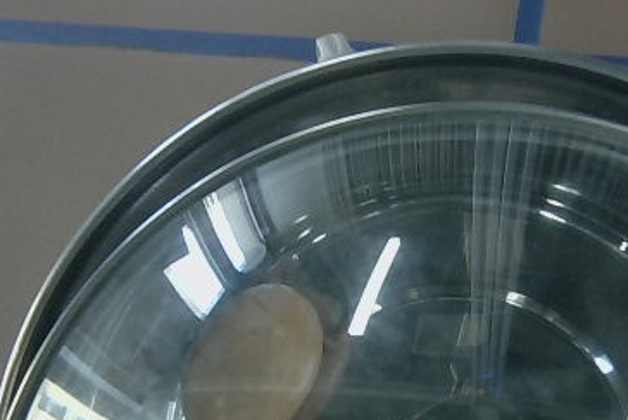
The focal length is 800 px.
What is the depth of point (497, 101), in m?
0.19
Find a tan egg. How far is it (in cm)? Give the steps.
Location: (254, 363)
Edges: (198, 340), (306, 394)
Size in the image = sqrt((306 - 198)^2 + (394 - 340)^2) = 121 px
Real size: about 3.3 cm
Depth = focal length * real size / size in the image = 800 * 3.3 / 121 = 21.8 cm
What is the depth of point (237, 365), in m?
0.22
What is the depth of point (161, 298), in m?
0.21
